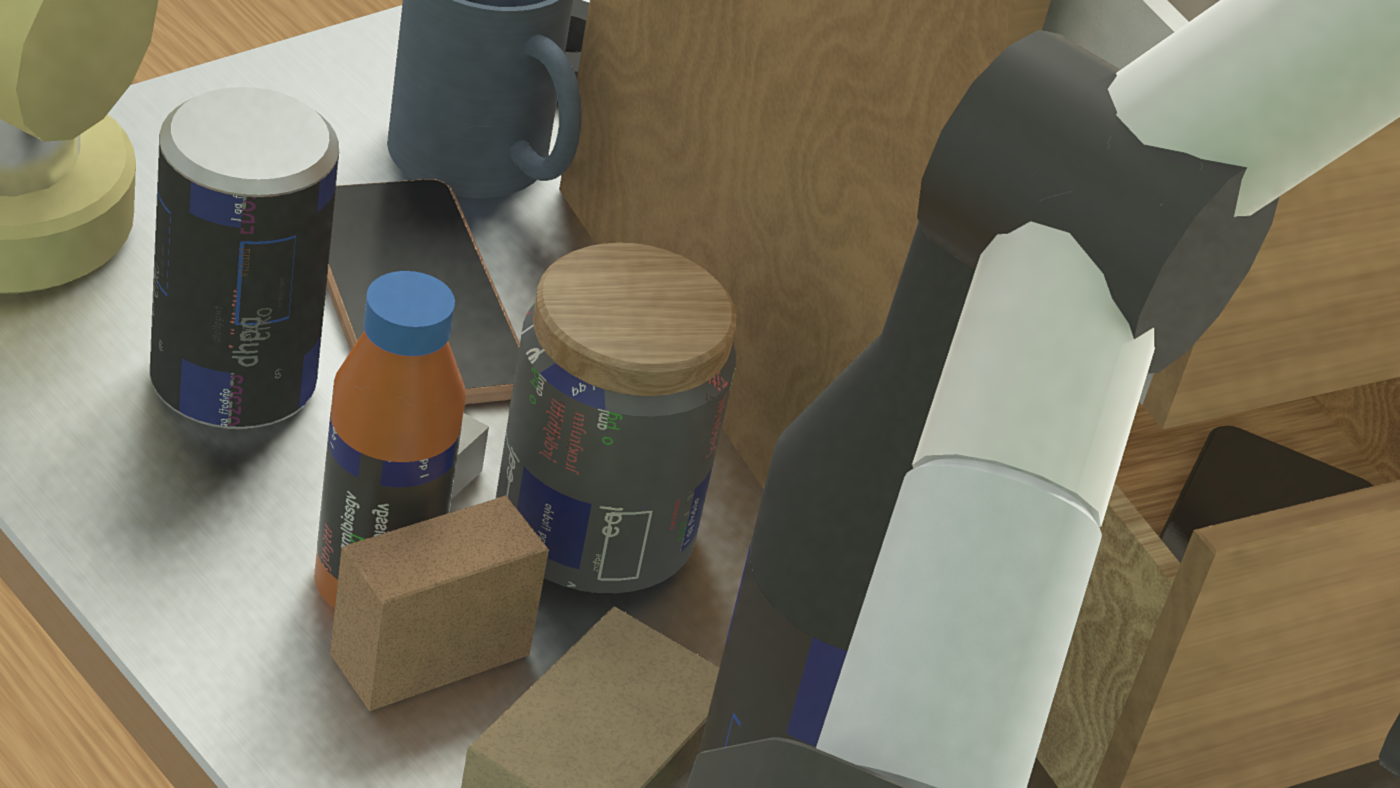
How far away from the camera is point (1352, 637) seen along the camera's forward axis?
0.91 meters

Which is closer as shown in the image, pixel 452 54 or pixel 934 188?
pixel 934 188

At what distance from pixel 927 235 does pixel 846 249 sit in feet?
1.25

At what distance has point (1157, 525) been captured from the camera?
1.05 m

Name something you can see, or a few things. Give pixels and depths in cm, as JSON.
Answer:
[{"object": "jar", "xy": [618, 413], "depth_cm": 93.1}, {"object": "mug", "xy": [484, 94], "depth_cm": 113.6}]

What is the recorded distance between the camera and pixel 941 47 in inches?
34.71

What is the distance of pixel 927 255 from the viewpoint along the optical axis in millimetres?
722

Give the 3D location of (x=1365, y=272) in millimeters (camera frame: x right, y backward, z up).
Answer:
(211, -837, 39)

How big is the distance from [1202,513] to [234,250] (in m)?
0.39

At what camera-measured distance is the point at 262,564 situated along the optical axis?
979mm

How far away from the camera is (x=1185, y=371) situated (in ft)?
2.72

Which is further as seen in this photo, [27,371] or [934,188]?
[27,371]

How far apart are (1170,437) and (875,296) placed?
0.675ft

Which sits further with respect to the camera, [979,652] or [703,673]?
[703,673]

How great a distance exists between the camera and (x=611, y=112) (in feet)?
3.68

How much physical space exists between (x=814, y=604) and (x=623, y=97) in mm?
387

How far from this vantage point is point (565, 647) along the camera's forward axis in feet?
3.19

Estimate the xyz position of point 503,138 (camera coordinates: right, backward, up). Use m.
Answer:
(-0.086, -1.154, 0.112)
